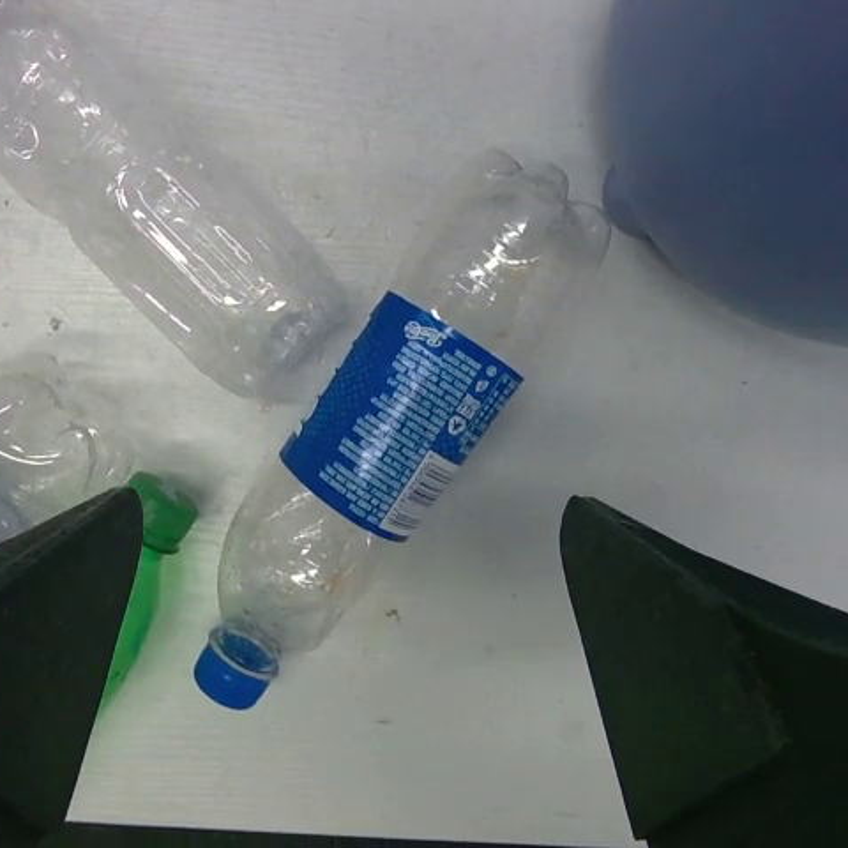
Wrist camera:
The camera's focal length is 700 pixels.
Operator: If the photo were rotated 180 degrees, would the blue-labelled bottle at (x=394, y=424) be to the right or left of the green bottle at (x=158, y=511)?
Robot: left
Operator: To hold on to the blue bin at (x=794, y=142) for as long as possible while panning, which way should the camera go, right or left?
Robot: right
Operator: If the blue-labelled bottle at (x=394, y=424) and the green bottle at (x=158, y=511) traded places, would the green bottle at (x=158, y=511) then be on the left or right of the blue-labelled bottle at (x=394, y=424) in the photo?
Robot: right
